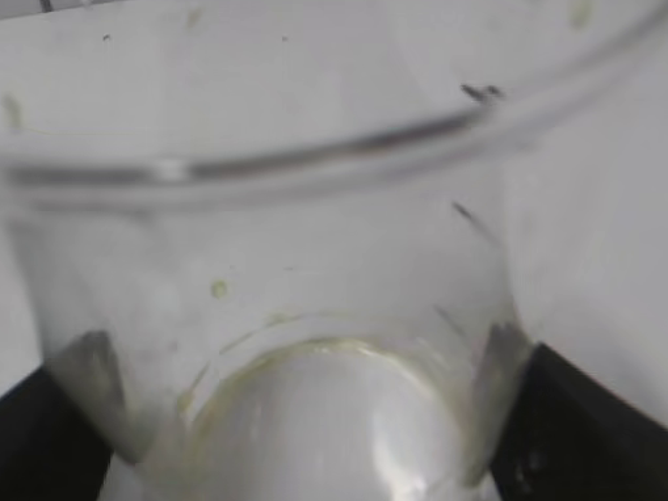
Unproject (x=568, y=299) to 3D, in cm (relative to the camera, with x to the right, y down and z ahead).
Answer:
(5.2, 1.1, 14.5)

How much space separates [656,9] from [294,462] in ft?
0.70

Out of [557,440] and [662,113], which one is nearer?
[557,440]

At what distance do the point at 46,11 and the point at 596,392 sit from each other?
0.880 feet

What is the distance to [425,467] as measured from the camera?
12.2 centimetres

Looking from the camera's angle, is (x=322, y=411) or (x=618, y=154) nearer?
(x=322, y=411)

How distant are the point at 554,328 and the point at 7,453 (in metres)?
0.11

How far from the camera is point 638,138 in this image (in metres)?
0.19

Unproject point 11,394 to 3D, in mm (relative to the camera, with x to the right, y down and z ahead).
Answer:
(-46, 21, 91)

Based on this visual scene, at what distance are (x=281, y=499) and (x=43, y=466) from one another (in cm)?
4.6

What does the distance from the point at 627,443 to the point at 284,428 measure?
2.57 inches

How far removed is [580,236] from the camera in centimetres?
15.9

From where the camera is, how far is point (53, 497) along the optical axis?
0.298ft

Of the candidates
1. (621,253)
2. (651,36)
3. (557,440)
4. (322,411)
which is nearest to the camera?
(557,440)

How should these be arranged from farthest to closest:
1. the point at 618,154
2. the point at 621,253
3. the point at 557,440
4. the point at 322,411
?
the point at 618,154, the point at 621,253, the point at 322,411, the point at 557,440

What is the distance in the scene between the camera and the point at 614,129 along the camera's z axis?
19.7 cm

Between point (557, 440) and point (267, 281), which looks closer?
point (557, 440)

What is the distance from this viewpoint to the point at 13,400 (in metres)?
0.09

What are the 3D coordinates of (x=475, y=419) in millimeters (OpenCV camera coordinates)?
(28, 33, 127)

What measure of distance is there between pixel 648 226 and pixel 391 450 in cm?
8.6

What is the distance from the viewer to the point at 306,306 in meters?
0.16

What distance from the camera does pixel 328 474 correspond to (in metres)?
0.12

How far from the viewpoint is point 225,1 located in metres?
0.27
